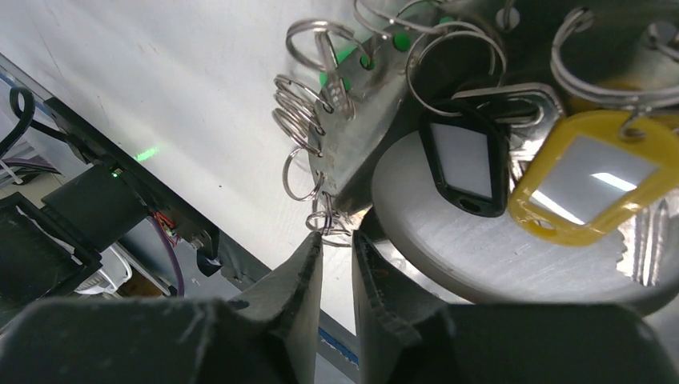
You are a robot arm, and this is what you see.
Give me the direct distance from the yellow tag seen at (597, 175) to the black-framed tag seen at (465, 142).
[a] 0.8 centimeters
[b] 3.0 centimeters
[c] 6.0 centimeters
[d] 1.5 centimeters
b
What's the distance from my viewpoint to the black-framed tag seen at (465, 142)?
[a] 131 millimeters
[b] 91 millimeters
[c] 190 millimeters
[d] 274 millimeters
b
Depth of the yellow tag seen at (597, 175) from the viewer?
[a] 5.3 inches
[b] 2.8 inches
b
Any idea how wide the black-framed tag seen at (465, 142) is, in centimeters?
2.2 centimeters
